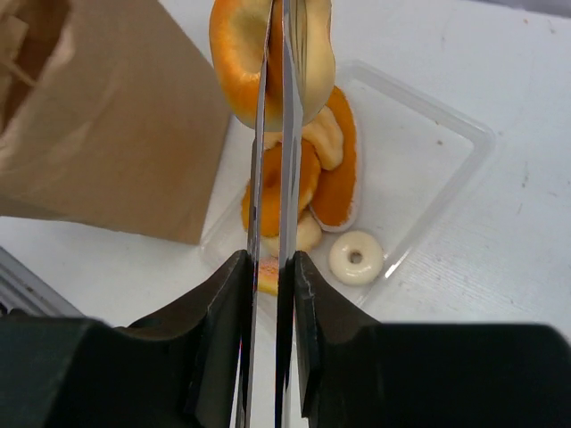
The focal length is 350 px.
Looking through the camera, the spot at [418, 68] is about 19.7 inches away.
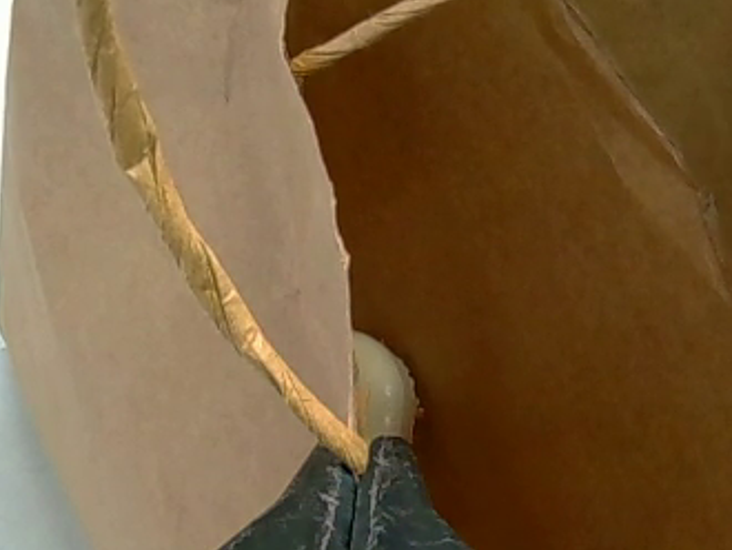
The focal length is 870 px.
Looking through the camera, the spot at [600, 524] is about 10.2 inches away.
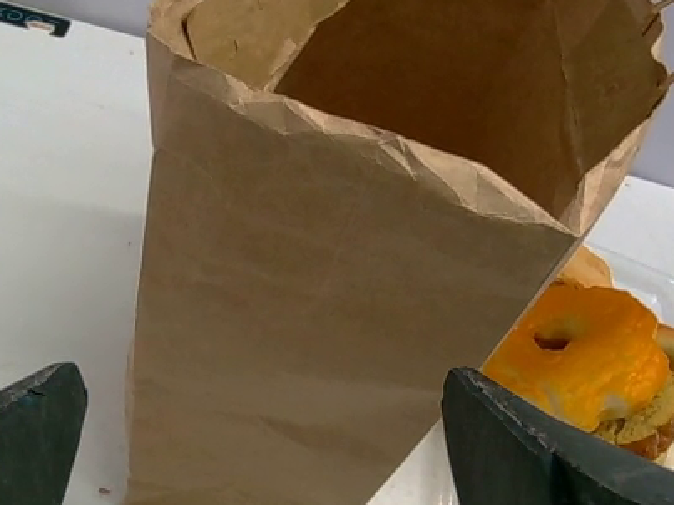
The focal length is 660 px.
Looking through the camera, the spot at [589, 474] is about 3.4 inches away.
